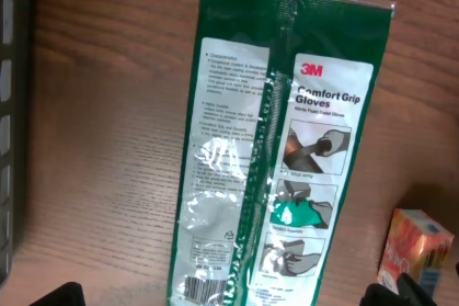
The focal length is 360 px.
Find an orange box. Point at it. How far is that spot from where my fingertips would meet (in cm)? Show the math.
Where the fingertips would meet: pixel (215, 302), depth ≈ 9.5 cm
Orange box: pixel (417, 247), depth ≈ 26.2 cm
Ahead = object depth - fingertip depth = 26.2 - 9.5 = 16.7 cm
Right of the fingertips ≈ 14.8 cm
Down from the fingertips ≈ 1.8 cm
Total distance = √(ahead² + right² + down²) = √(16.7² + 14.8² + 1.8²) = 22.4 cm
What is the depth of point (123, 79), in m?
0.277
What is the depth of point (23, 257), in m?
0.331
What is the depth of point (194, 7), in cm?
26.0
